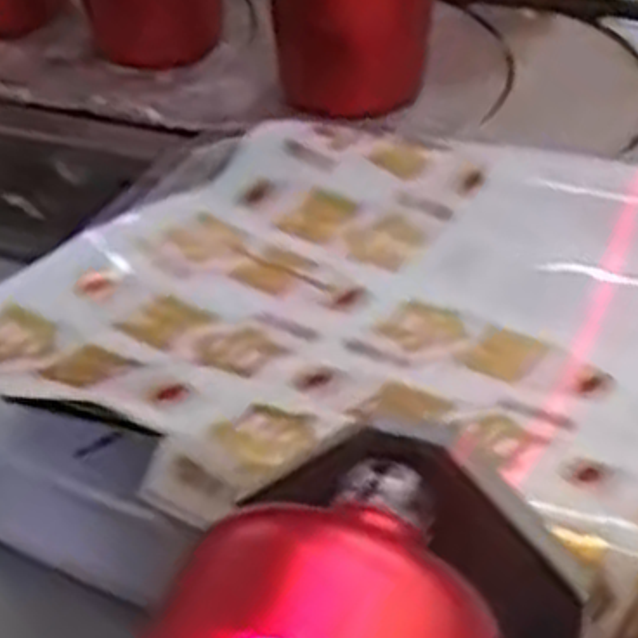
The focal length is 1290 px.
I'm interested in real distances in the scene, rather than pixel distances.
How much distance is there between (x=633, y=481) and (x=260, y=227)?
202 mm

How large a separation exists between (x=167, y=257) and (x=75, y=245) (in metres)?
0.036

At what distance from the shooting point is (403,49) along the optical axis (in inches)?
25.04

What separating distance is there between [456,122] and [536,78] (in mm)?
57

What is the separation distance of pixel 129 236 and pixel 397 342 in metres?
0.120

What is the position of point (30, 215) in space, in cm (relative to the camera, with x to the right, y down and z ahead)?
(-14.7, -5.3, 66.0)

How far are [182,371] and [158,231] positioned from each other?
9.9 centimetres

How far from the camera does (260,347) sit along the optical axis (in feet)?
1.488

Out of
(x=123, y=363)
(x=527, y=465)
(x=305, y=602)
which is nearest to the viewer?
(x=305, y=602)

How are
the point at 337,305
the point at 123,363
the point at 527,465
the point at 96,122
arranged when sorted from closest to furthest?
the point at 527,465, the point at 123,363, the point at 337,305, the point at 96,122

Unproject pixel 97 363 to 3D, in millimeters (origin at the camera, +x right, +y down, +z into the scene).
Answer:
(-73, 15, 431)

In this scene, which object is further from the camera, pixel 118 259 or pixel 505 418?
pixel 118 259

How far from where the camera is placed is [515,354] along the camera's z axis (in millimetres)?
455

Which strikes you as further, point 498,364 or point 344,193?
point 344,193

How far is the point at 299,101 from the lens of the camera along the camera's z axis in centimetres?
64.1

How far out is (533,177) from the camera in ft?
1.750

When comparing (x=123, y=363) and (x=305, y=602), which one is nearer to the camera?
(x=305, y=602)

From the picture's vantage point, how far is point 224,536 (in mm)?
296

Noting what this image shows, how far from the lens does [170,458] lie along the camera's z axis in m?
0.393

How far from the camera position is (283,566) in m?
0.288

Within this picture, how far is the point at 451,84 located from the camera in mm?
658

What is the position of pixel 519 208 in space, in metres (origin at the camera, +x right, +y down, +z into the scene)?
(0.081, -0.045, 0.523)

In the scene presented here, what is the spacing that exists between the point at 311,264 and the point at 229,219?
43 mm
